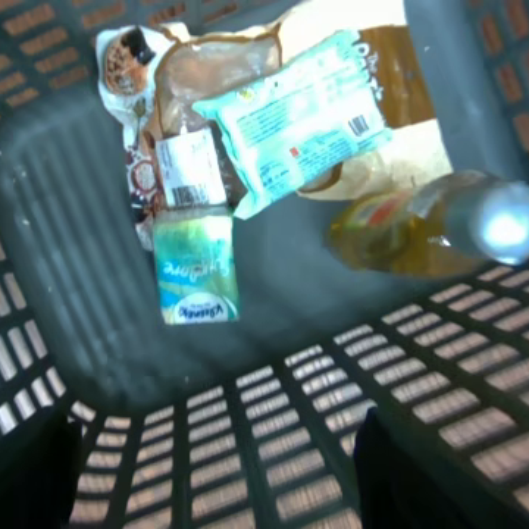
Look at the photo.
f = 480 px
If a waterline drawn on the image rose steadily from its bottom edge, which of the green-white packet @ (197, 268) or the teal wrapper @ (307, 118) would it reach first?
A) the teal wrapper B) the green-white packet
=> B)
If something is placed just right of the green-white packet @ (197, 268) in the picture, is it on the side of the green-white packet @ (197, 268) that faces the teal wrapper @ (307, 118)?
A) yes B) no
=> A)
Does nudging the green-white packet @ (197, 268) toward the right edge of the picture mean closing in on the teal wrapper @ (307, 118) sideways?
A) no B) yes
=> B)
